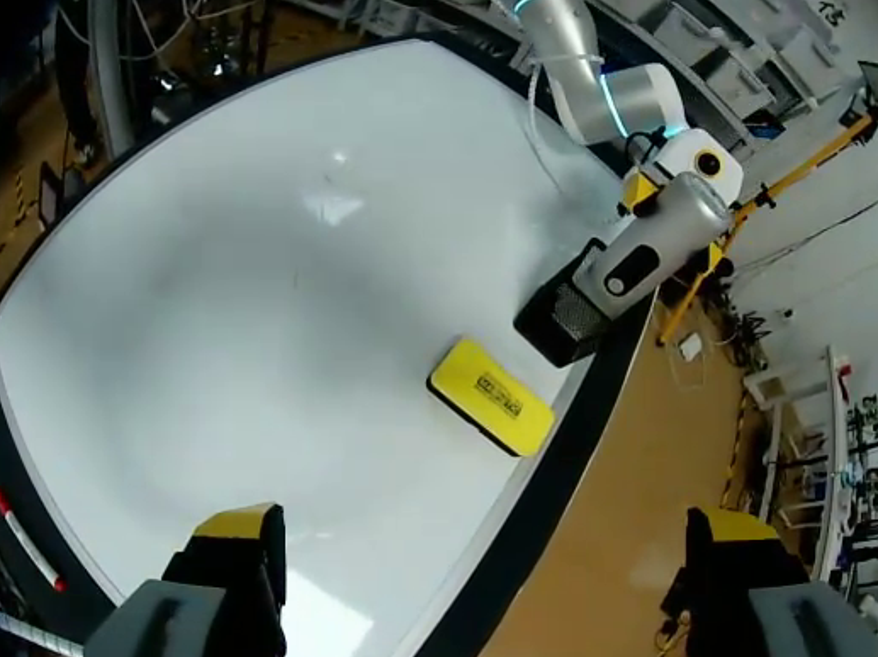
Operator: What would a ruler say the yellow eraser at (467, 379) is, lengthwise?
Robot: 11.0 centimetres.
